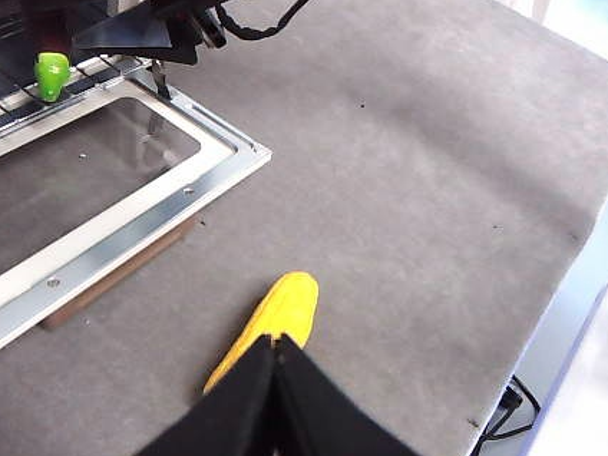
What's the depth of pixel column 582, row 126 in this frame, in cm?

The estimated depth of pixel column 582, row 126 from the camera is 75.8 centimetres.

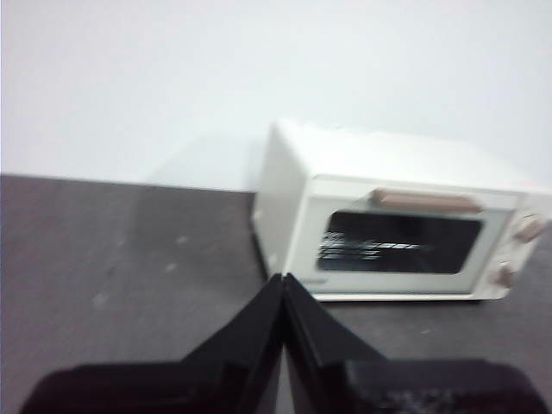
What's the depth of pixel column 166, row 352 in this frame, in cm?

The estimated depth of pixel column 166, row 352 from the camera is 42.6 centimetres.

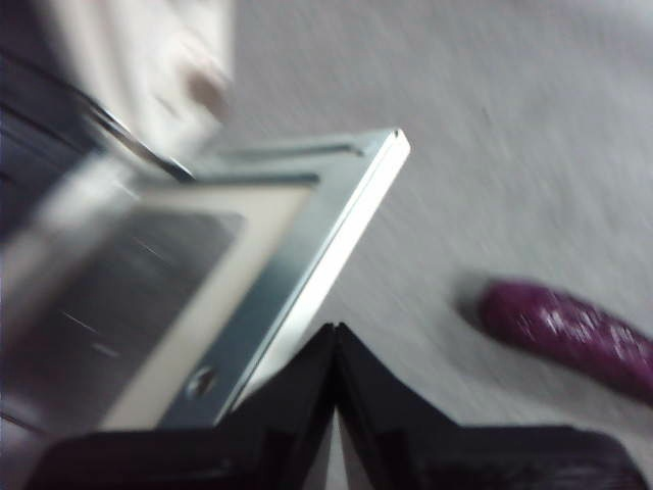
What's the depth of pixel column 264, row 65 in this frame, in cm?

The estimated depth of pixel column 264, row 65 from the camera is 33.9 centimetres.

